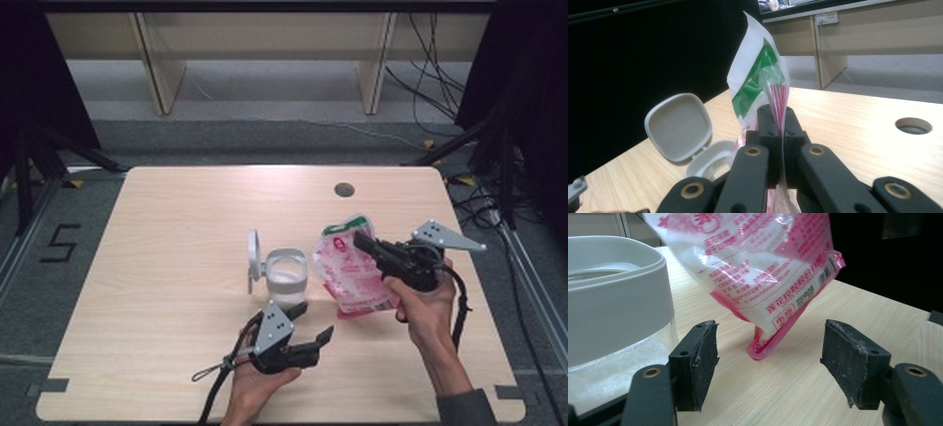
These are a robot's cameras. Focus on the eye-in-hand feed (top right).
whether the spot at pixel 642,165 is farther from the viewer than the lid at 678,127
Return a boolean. true
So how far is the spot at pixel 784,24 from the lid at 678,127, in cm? 178.2 centimetres
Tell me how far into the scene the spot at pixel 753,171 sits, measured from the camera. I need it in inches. 2.3 inches
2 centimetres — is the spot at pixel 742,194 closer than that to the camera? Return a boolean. false
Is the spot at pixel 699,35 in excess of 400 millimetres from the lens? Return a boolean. true
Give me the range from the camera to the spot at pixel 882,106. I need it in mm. 394 millimetres
